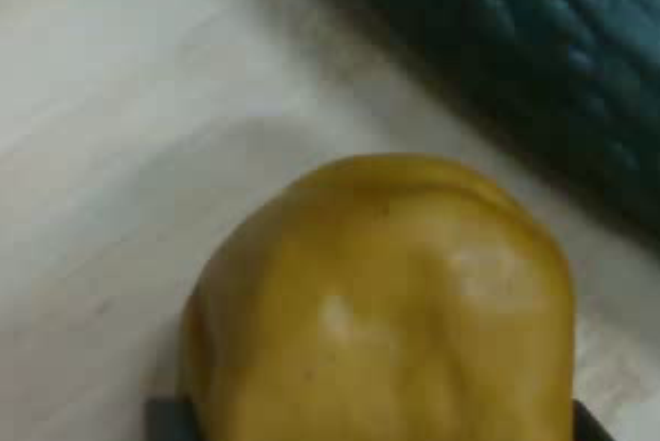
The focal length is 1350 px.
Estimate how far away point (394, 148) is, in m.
0.235
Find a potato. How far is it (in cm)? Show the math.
Position in the image: (390, 415)
Opposite edges: (201, 421), (572, 411)
Apparent size = √((572 - 201)² + (421 - 411)²) = 371 px
Actual size ≈ 4.4 cm
Distance from the camera = focal length · actual size / apparent size = 1350 · 4.4 / 371 = 16.0 cm
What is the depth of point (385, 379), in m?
0.162
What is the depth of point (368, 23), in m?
0.239
